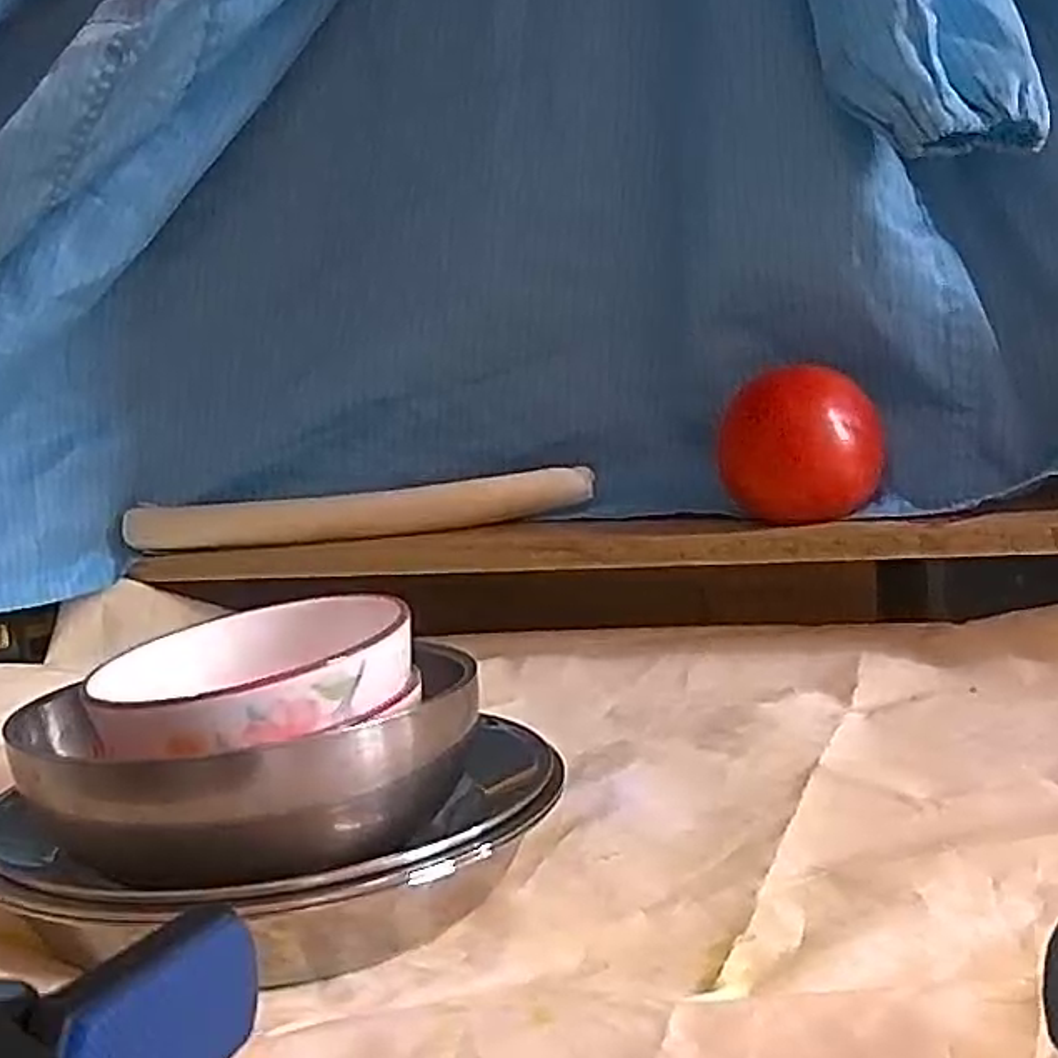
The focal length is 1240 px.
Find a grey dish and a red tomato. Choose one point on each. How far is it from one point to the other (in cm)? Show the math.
Grey dish: pixel (334, 923), depth ≈ 26.6 cm
Red tomato: pixel (797, 435), depth ≈ 47.7 cm
Offset in the image plane ≈ 18.8 cm
Depth offset = 47.7 - 26.6 = 21.1 cm
Straight-line distance = sqrt(offset in the image plane^2 + depth offset^2) = sqrt(18.8^2 + 21.1^2) = 28.3 cm
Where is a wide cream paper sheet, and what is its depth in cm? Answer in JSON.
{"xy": [805, 842], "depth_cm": 34.1}
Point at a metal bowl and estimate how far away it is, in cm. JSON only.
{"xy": [334, 797], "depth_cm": 27.8}
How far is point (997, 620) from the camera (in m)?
0.496
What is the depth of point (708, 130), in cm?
50.5
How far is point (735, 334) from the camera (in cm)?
52.9
